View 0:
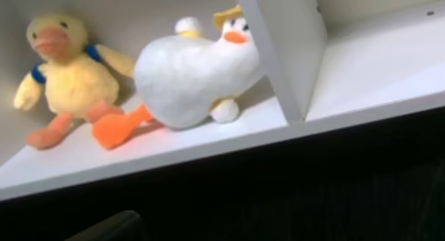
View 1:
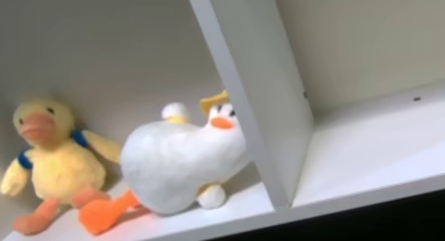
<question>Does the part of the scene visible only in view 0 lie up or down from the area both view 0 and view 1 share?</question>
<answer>down</answer>
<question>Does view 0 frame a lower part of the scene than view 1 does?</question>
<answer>yes</answer>
